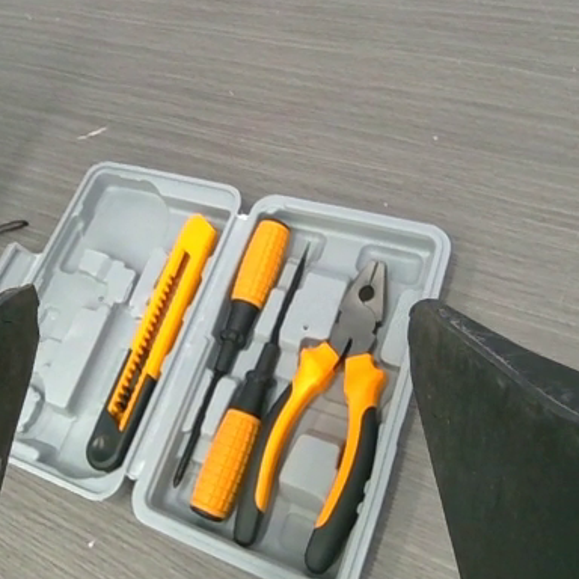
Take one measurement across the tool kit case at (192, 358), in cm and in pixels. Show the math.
Real size ≈ 19.8 cm
Edges: (148, 525), (237, 192)
Size in the image = √((237 − 148)² + (525 − 192)²) = 345 px
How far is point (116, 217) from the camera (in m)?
0.46
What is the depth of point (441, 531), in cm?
31.3
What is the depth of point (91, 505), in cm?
36.5
